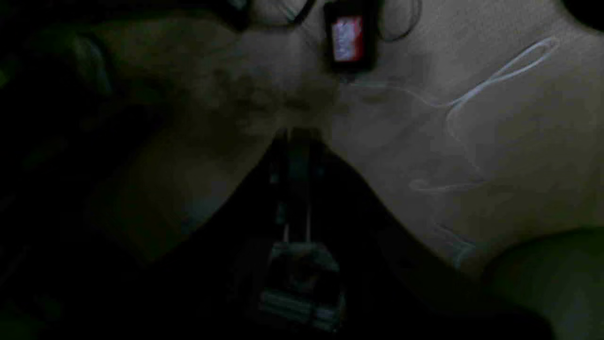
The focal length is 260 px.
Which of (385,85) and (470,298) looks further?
(385,85)

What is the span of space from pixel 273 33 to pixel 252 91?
34 mm

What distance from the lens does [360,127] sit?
0.15 m

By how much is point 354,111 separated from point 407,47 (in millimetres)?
41

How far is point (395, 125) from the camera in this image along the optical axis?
5.81 inches

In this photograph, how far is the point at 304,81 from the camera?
0.14 m

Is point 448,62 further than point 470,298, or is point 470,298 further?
point 448,62

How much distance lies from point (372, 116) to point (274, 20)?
0.238ft

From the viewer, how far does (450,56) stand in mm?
125

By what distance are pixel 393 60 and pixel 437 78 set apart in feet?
0.08

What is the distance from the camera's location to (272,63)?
0.468 feet

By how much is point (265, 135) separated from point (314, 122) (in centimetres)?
3.4

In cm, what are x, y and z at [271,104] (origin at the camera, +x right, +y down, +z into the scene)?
(-1.9, -3.9, 15.6)

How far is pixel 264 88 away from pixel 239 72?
16mm

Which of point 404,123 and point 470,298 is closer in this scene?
point 470,298

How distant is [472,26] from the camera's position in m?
0.12

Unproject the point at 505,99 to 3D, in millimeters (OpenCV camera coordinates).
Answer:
(102, -36, 130)

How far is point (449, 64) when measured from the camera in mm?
127

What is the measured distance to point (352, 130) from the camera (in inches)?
6.07

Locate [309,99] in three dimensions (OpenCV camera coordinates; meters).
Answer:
(0.004, -0.041, 0.150)

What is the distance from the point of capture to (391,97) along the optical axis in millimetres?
140
